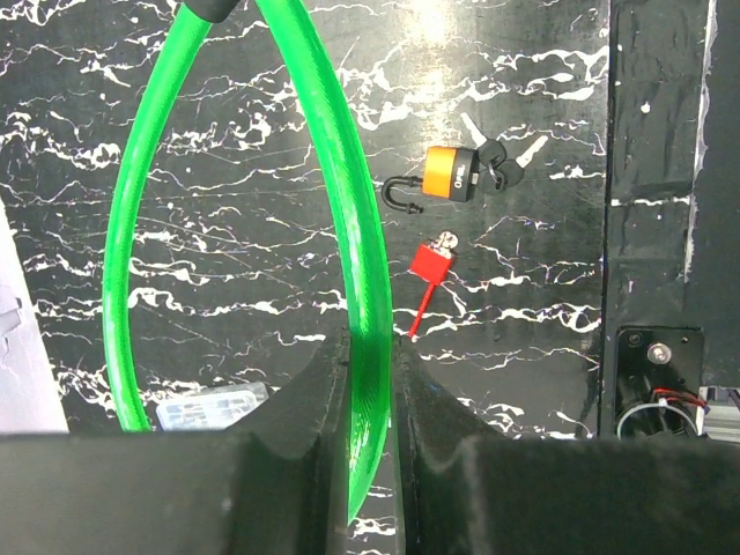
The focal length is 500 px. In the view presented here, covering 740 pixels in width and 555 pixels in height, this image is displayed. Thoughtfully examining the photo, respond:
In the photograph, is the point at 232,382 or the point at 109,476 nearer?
the point at 109,476

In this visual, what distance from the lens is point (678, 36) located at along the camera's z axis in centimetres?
37.7

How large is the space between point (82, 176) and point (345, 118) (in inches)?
22.17

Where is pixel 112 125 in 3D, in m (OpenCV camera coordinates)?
(-0.283, -0.168, 0.553)

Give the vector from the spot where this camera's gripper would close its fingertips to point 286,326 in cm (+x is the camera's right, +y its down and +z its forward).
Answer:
(-9.3, 3.6, 40.9)

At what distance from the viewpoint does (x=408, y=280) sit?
49.9 centimetres

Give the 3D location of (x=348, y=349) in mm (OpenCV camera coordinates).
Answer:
(-5, 18, 124)

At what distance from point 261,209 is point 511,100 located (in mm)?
268

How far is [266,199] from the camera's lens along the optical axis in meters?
0.522

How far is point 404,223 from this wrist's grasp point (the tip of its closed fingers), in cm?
34.4

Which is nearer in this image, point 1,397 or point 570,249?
point 570,249

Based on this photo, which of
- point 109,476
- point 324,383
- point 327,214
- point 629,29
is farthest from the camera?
point 327,214

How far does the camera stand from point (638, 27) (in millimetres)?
383

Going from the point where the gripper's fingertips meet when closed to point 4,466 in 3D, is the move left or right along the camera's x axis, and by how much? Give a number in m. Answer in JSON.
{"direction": "left", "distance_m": 0.024}

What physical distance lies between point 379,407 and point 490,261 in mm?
354

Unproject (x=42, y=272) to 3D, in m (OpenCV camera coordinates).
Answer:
(-0.425, -0.007, 0.649)

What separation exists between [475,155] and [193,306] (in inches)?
14.37

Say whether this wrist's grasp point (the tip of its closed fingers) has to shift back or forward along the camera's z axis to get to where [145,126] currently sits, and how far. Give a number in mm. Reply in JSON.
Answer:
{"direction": "forward", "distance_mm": 51}

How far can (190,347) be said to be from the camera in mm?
609

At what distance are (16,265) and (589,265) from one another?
696 millimetres

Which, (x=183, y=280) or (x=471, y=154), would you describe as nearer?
(x=471, y=154)

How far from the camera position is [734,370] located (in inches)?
16.94

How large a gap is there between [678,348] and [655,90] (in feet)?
0.737

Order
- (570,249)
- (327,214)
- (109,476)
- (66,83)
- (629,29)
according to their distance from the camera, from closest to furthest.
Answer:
1. (109,476)
2. (629,29)
3. (570,249)
4. (327,214)
5. (66,83)

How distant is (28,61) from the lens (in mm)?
563

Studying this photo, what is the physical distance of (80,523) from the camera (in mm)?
30

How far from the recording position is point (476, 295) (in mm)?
483
